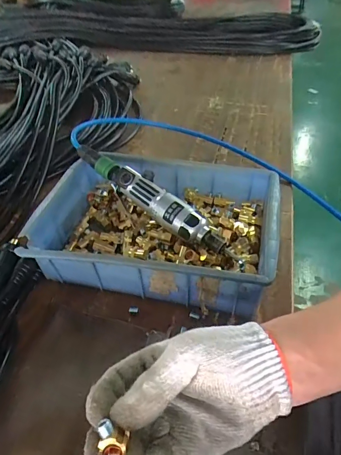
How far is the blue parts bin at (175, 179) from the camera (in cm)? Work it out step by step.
Edges: (27, 221), (276, 269)
Physical size ≈ 33.8 cm
Size in the image = √((276 - 27)² + (269 - 221)²) = 254 px
Focal length ≈ 350 px
Distance = focal length × physical size / size in the image = 350 × 33.8 / 254 = 46.6 cm
